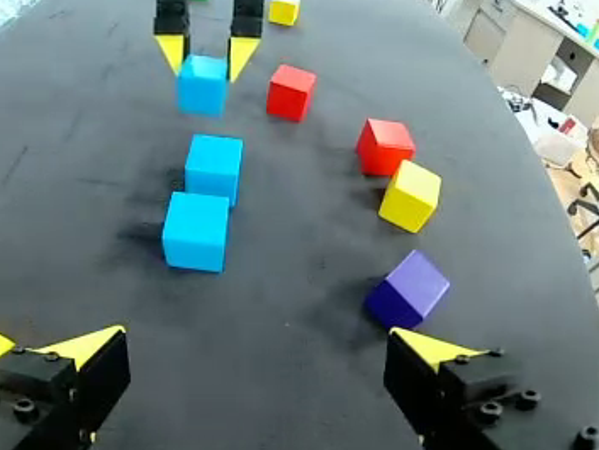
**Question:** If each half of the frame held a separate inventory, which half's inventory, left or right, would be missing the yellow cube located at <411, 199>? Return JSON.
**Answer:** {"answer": "left"}

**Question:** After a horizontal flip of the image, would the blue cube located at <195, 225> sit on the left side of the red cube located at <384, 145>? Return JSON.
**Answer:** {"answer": "no"}

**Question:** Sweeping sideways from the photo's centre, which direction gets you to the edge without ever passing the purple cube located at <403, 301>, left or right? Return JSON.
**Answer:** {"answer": "left"}

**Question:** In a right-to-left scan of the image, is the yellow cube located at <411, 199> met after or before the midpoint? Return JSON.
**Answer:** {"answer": "before"}

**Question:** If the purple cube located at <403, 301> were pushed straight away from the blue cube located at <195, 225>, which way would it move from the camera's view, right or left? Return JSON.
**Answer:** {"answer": "right"}

